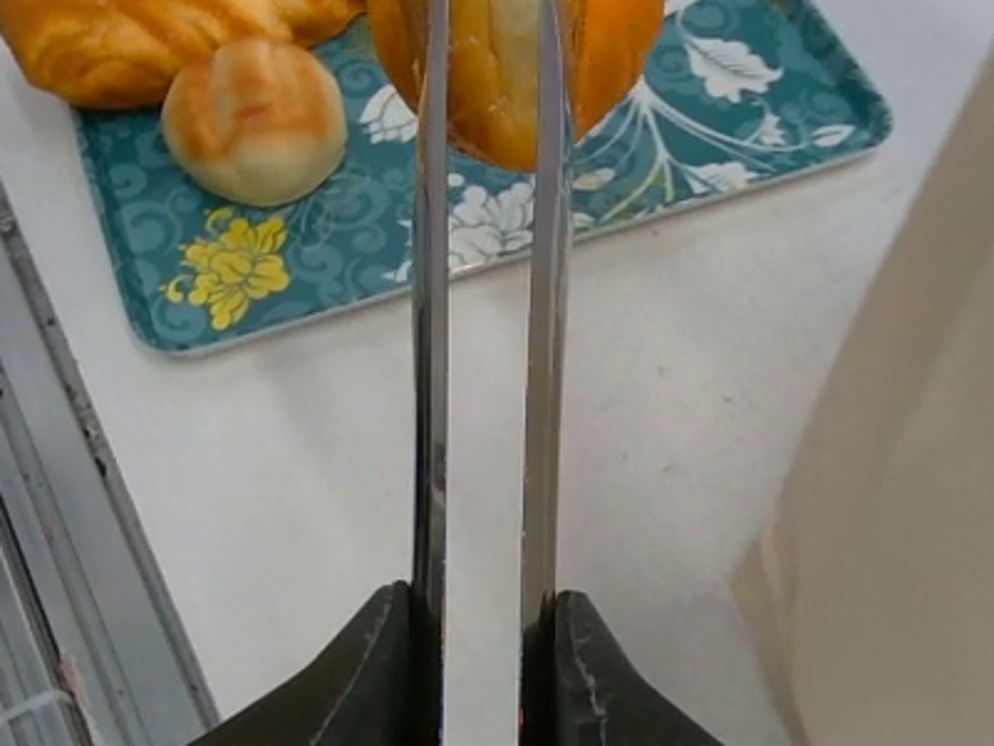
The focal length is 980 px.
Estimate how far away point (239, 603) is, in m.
0.381
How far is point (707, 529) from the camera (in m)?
0.400
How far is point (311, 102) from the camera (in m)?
0.434
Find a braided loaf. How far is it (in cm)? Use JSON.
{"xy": [97, 26], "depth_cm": 44.2}
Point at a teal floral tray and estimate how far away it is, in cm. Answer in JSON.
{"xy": [749, 100], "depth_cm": 49.6}
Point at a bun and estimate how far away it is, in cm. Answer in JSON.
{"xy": [254, 117], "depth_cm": 42.4}
